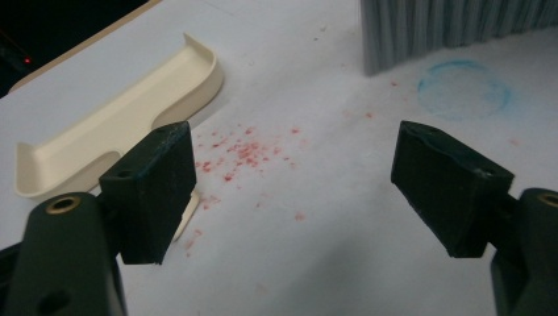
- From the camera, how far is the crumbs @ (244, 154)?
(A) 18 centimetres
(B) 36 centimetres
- A
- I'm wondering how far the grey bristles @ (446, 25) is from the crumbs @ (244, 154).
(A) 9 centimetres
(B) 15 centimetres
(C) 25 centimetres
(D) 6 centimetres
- B
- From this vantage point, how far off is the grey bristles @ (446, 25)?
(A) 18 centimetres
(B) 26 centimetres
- A
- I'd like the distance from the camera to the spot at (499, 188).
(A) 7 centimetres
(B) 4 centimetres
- A
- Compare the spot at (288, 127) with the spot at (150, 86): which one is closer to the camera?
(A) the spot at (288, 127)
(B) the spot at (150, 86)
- A
